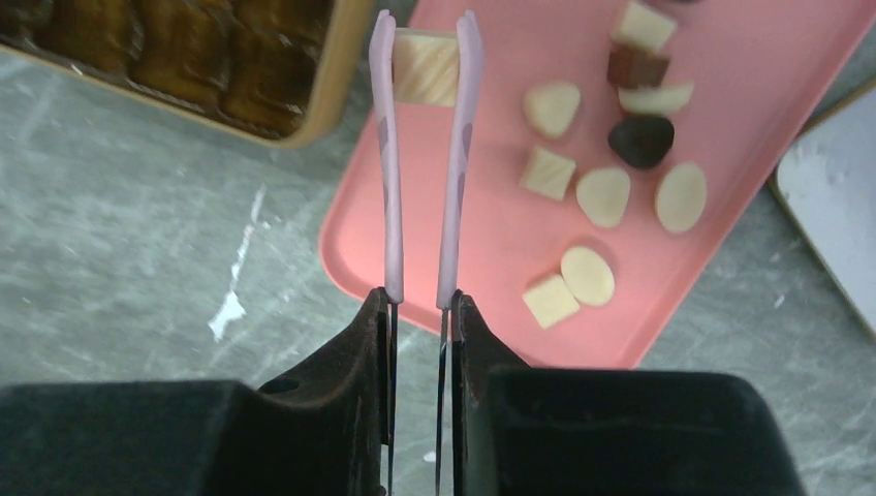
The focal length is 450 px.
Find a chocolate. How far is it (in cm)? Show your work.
Position in the image: (636, 66)
Endpoints: (632, 88), (642, 49)
Apparent size = √((642 - 632)² + (88 - 49)²) = 40 px
Real size ≈ 1.9 cm
Depth = focal length · real size / apparent size = 450 · 1.9 / 40 = 21.4 cm
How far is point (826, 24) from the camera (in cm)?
24.4
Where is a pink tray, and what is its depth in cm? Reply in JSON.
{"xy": [761, 52], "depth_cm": 24.9}
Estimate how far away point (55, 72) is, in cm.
25.6
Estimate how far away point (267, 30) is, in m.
0.232
